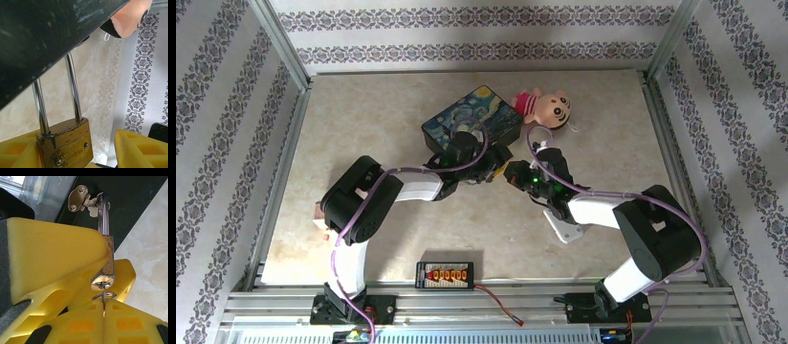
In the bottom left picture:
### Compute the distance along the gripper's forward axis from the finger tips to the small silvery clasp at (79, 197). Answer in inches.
around 2.1 inches

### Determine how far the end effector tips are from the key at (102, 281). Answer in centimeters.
around 1.6 centimeters

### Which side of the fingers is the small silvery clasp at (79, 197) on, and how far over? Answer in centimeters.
left by 1.8 centimeters

